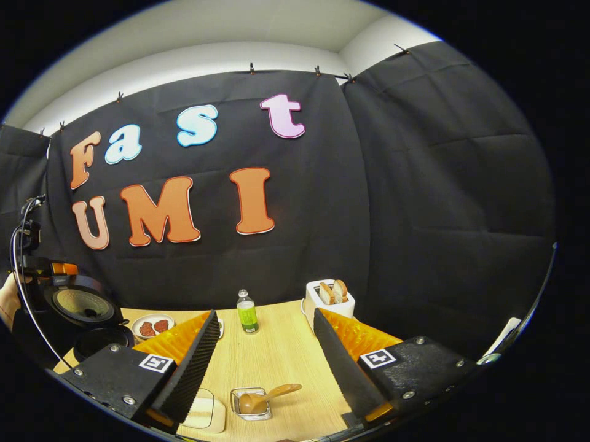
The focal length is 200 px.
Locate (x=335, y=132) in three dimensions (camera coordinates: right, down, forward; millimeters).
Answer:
(213, -484, 861)

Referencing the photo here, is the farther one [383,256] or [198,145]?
[383,256]

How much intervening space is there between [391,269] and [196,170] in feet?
3.279

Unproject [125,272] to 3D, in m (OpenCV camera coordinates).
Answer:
(-0.823, 0.292, 0.669)

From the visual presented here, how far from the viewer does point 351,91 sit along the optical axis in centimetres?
86.8

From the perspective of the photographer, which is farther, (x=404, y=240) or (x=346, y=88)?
(x=346, y=88)

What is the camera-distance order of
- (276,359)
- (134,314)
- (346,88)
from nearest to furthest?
(276,359) < (134,314) < (346,88)

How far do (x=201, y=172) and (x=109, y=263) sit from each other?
732mm

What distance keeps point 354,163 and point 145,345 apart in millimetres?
1001

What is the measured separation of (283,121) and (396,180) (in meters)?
0.587

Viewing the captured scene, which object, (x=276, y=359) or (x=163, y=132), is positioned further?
(x=163, y=132)

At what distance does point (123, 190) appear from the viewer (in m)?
0.628

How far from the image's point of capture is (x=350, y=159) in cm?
89.1

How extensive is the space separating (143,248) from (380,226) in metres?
1.114

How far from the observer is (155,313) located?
0.673m

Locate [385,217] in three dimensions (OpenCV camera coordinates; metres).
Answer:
(0.424, -0.023, 0.851)

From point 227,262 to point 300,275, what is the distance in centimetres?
34.5

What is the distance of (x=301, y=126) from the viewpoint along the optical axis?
819mm

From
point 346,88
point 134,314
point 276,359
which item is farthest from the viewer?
point 346,88

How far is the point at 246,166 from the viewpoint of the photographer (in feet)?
2.551

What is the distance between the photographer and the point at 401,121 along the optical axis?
0.674 metres

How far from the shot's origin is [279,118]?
0.788m

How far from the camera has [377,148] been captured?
83.2cm
